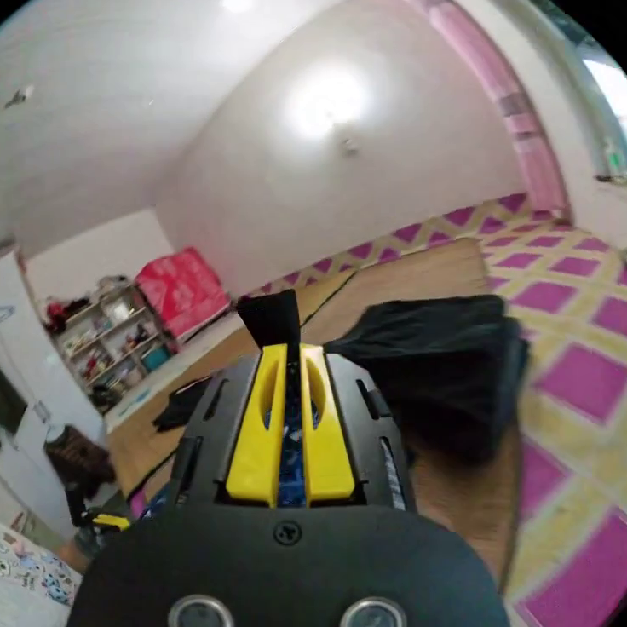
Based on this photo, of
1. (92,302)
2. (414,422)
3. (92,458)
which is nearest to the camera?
(414,422)

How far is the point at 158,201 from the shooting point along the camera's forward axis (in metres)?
2.902

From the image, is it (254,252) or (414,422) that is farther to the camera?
(254,252)

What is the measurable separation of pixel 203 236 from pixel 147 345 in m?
1.577

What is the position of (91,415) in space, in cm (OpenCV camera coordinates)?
(-211.2, 89.7, 152.4)

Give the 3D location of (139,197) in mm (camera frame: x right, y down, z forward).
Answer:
(-2339, -1698, 2598)

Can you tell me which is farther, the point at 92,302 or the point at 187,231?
the point at 187,231

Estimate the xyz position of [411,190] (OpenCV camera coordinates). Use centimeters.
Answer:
(75.1, -94.8, 164.9)

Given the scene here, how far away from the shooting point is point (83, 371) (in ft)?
6.294

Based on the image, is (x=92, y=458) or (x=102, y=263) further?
(x=102, y=263)

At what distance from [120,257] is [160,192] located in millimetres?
1080

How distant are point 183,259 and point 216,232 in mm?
636

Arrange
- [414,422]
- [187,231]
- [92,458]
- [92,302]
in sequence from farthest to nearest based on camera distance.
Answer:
[187,231], [92,302], [92,458], [414,422]

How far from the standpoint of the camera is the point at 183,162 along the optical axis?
2.382m

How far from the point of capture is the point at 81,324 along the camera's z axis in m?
2.059

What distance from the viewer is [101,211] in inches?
88.86

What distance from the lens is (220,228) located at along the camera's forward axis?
2692 mm

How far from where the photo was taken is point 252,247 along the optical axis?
2627mm

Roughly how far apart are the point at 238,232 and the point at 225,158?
2.776ft

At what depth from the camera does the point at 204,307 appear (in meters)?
2.878

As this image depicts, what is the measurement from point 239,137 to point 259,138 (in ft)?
0.793

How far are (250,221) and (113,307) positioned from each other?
2006mm

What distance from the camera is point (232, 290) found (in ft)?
10.157
